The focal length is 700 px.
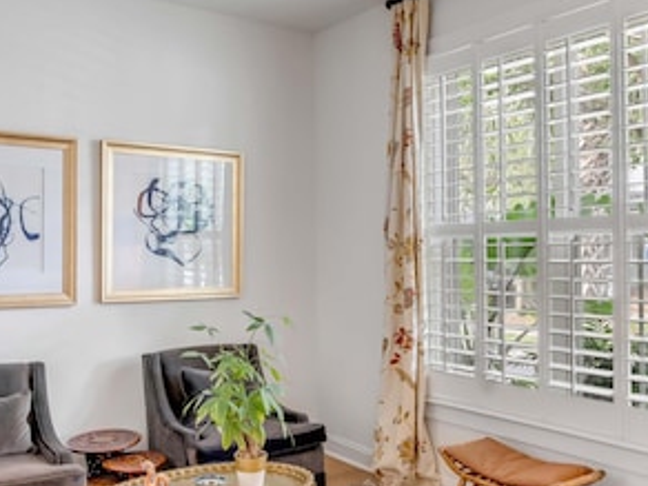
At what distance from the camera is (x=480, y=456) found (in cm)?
321

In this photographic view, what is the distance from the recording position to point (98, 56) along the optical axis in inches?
154

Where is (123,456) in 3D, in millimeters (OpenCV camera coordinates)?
(-1068, 1124, 3620)

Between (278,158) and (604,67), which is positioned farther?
(278,158)

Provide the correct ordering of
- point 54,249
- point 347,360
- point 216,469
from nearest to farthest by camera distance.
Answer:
point 216,469, point 54,249, point 347,360

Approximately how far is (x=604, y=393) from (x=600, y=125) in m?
1.17

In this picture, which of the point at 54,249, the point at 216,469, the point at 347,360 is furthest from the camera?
the point at 347,360

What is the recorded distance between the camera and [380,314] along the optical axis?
14.2 ft

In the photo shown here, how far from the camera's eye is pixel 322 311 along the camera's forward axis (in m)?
4.79

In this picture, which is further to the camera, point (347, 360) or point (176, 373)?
point (347, 360)

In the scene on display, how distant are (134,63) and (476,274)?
230cm

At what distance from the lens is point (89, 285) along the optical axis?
3.85m

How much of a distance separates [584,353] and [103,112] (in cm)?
282

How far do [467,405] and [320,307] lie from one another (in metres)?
1.37

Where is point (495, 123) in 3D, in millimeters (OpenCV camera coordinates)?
(863, -610, 3619)

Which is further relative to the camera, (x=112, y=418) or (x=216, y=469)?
(x=112, y=418)

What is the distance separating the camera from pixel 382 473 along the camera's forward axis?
4.03 m

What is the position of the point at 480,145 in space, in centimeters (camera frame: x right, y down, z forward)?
(80, -51, 370)

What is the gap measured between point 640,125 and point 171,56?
263 centimetres

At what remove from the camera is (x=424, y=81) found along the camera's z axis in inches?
157

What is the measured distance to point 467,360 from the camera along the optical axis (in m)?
3.77

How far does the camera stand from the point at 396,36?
161 inches

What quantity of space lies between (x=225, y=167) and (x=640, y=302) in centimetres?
251
